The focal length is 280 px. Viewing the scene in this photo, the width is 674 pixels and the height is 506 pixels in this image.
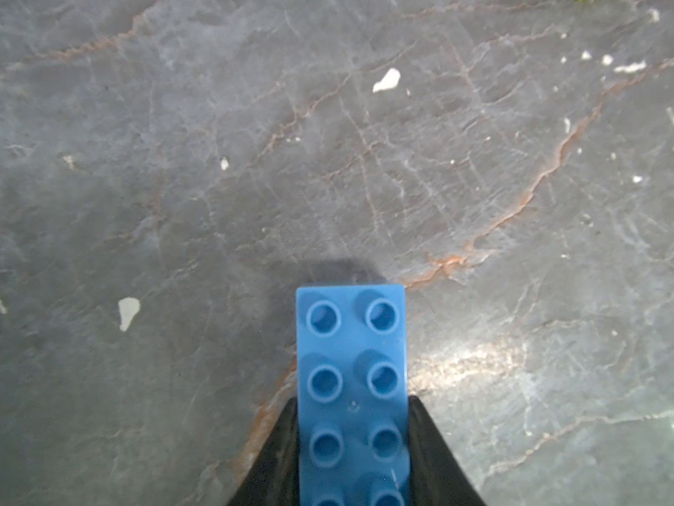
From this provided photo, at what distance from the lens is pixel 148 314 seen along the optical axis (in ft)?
0.321

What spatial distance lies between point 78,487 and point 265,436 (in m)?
0.061

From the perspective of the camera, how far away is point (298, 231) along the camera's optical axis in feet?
0.329

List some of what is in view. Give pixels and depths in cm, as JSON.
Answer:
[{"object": "blue brick", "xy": [351, 351], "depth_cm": 8.0}]

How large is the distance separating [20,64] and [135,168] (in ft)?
0.156

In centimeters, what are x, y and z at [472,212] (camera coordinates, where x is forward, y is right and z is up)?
(10.3, 5.1, 1.4)

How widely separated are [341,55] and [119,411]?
0.450 ft

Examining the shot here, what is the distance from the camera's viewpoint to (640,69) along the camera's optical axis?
106 millimetres

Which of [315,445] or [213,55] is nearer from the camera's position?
[315,445]

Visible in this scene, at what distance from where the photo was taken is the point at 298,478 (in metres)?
0.078

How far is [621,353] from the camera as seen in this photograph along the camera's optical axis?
10.3 cm

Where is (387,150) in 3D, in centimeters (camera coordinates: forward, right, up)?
(10.2, 1.9, 3.5)

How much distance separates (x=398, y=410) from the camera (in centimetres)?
7.9

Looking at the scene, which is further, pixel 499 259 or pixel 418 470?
pixel 499 259

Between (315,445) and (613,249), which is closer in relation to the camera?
(315,445)

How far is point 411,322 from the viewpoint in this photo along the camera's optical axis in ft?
0.331

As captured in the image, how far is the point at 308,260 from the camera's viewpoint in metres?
0.100

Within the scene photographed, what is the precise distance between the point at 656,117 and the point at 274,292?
0.530 feet
